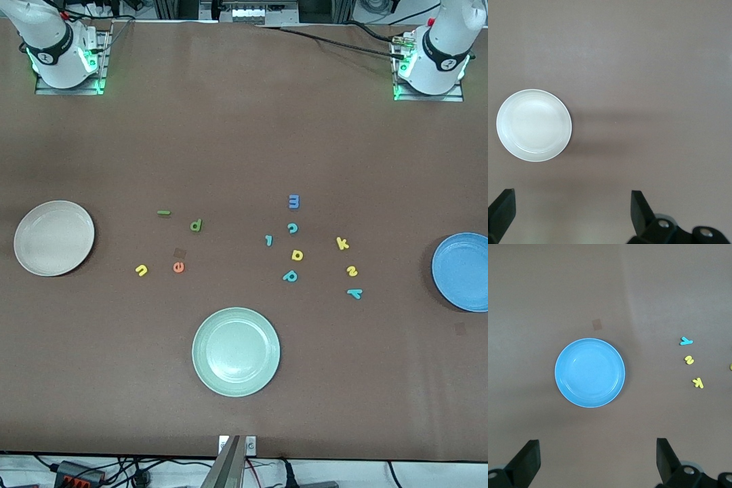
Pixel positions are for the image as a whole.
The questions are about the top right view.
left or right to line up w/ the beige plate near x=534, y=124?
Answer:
left
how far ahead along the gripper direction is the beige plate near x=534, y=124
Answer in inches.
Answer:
15.1 in
